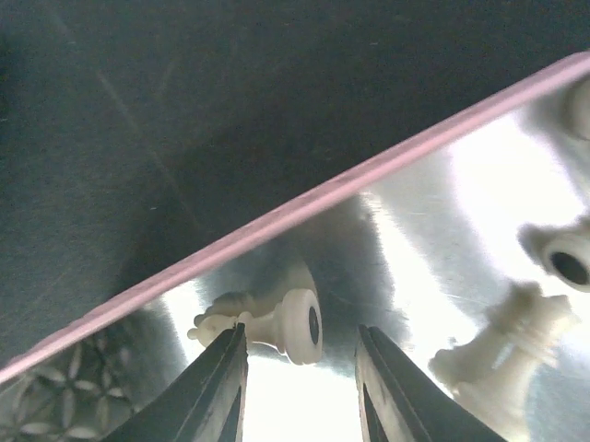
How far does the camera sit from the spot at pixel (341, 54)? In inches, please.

Approximately 3.9 in.

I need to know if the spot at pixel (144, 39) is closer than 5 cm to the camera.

No

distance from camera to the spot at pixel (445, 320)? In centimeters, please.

Roughly 10.5 cm.

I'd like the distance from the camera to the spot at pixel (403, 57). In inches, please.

Maybe 3.9 in.

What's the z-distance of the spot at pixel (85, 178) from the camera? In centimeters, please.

Close to 10.7 cm.

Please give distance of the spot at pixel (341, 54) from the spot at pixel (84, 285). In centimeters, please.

roughly 10.3 cm

